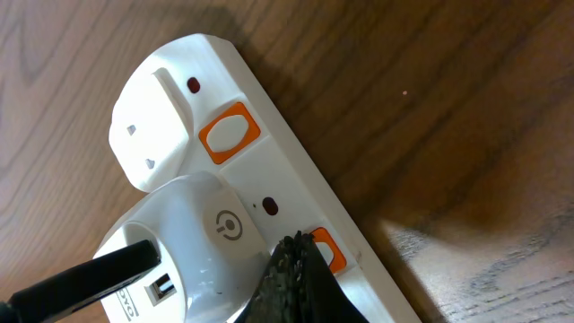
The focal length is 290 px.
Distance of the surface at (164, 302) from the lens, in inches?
3.3in.
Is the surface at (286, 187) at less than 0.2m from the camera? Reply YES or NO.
YES.
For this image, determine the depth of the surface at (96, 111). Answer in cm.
19.2cm.
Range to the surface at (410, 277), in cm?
10.6cm.
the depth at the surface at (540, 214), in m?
0.084m.
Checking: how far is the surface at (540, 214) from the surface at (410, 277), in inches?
1.8in.
